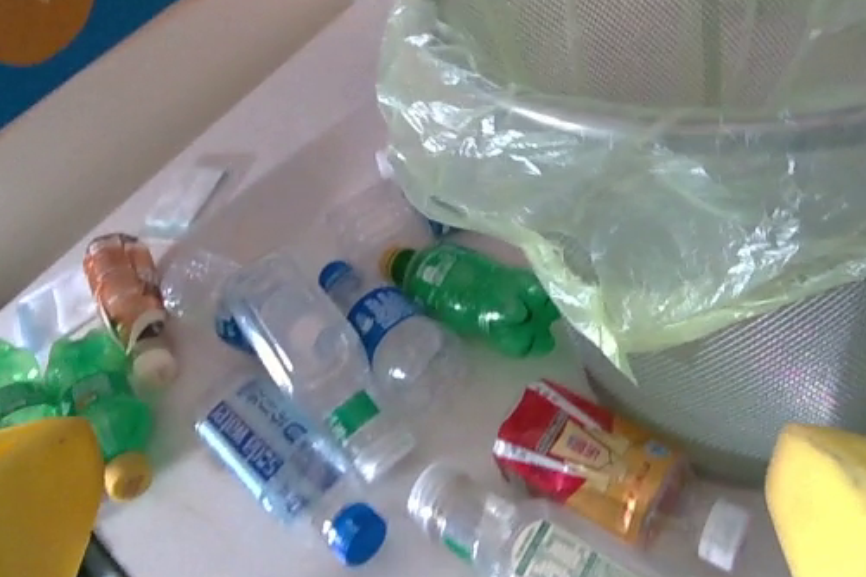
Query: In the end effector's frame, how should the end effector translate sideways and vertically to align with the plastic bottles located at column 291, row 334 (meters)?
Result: Move 0.094 m left and 0.204 m down.
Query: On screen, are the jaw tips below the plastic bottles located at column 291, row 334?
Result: Yes.
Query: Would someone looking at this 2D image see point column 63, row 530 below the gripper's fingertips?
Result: Yes.
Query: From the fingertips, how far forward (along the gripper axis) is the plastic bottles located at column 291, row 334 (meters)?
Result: Roughly 0.298 m ahead of the tips.
